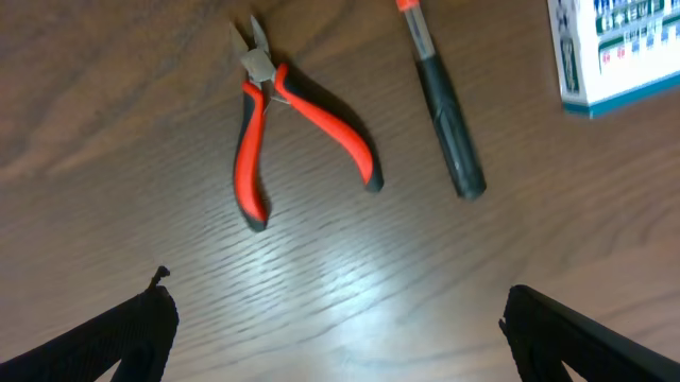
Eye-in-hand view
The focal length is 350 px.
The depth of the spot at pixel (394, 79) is 17.8cm.
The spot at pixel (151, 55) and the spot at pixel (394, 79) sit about 12.2cm from each other.
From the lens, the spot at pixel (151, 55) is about 17.0cm away.
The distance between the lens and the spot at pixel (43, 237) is 20.2cm.
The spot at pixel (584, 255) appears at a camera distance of 22.0cm.
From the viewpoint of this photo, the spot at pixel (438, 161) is 19.5cm away.
